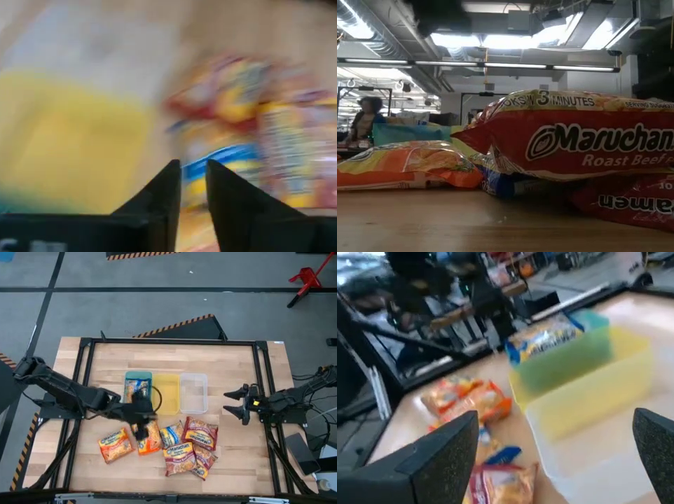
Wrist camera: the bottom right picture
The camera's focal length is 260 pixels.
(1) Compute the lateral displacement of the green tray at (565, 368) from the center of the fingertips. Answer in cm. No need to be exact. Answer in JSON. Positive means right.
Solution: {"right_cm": 4}
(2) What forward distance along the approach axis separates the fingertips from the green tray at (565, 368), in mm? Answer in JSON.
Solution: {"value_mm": 312}
